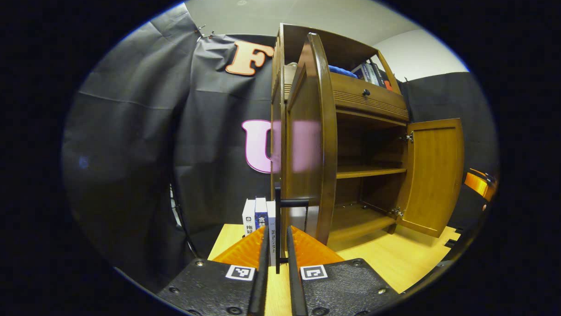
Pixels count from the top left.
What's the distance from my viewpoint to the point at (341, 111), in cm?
38.9
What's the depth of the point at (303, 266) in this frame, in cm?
6.7
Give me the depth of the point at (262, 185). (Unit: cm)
75.3
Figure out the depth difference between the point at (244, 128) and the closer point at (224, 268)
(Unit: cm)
63.9
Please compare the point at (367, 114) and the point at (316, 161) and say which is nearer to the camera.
point at (316, 161)
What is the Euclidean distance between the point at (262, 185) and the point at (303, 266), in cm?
69.9
